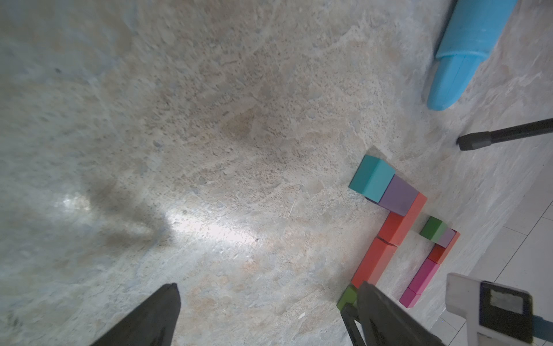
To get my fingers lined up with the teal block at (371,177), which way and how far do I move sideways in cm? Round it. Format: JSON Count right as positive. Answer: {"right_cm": 8}
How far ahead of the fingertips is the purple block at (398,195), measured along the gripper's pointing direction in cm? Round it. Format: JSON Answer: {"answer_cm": 9}
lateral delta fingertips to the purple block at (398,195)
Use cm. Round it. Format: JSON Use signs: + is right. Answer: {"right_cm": 12}
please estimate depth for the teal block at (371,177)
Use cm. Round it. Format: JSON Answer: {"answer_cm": 15}
